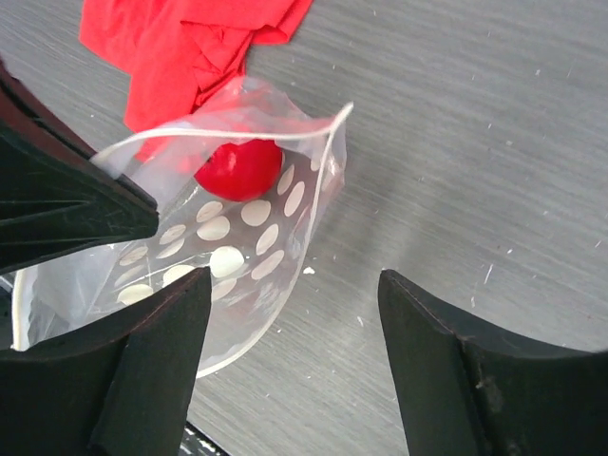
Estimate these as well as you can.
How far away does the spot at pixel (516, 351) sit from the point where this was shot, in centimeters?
About 6.7 cm from the camera.
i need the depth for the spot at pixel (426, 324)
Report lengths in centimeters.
About 9.5 cm.
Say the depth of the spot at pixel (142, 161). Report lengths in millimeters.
172 mm or so.
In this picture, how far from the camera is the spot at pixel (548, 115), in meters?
Roughly 0.305 m from the viewpoint.
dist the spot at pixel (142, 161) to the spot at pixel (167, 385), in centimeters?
Roughly 10.9 cm in a straight line.
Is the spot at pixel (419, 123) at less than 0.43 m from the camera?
yes
